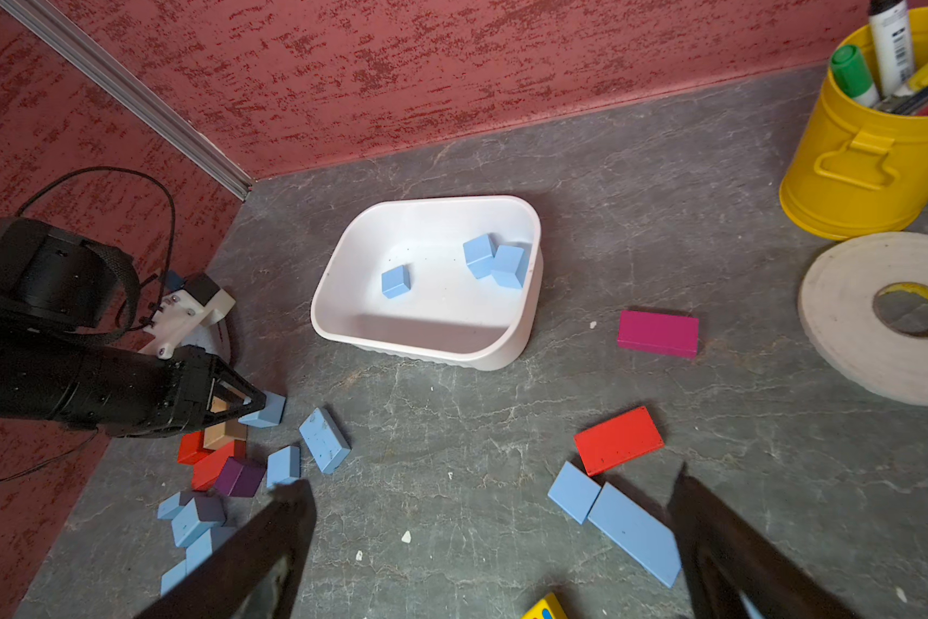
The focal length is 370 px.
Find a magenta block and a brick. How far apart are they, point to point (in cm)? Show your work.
Magenta block: at (651, 333), depth ≈ 30.6 cm
Brick: at (575, 491), depth ≈ 27.4 cm
Difference in the image plane ≈ 12.9 cm
Depth difference = 30.6 - 27.4 = 3.2 cm
Straight-line distance = √(difference in the image plane² + depth difference²) = √(12.9² + 3.2²) = 13.3 cm
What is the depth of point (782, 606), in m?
0.061
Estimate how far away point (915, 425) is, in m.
0.235
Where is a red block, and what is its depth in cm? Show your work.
Pixel: (626, 436)
Opposite edges: (581, 456), (654, 425)
Apparent size = √((654 - 581)² + (456 - 425)²) = 79 px
Physical size ≈ 5.9 cm
Distance from the camera = focal length · physical size / apparent size = 370 · 5.9 / 79 = 27.6 cm
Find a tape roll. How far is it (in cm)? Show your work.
Pixel: (890, 267)
Opposite edges: (906, 232), (906, 402)
Apparent size = 402 - 232 = 170 px
Physical size ≈ 12.3 cm
Distance from the camera = focal length · physical size / apparent size = 370 · 12.3 / 170 = 26.8 cm
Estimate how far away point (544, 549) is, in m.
0.277
